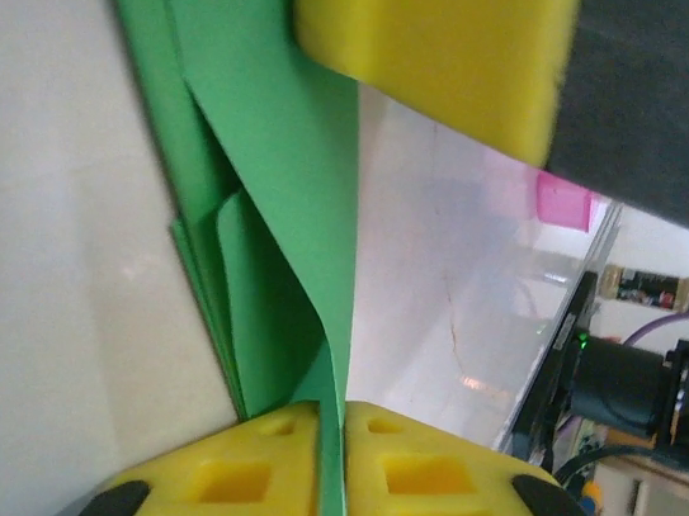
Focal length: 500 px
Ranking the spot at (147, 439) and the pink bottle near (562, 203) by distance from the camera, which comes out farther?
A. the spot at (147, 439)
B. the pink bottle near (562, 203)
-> B. the pink bottle near (562, 203)
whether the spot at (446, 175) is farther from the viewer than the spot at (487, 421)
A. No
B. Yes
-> A. No
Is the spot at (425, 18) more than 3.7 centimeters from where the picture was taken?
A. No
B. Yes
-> B. Yes
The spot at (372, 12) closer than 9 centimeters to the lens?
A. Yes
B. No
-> A. Yes
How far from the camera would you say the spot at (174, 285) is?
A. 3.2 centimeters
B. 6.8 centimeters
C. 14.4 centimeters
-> B. 6.8 centimeters
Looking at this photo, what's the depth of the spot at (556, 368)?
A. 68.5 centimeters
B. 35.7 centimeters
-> B. 35.7 centimeters
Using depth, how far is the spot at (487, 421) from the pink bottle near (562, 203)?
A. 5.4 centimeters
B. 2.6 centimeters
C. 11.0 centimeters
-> C. 11.0 centimeters
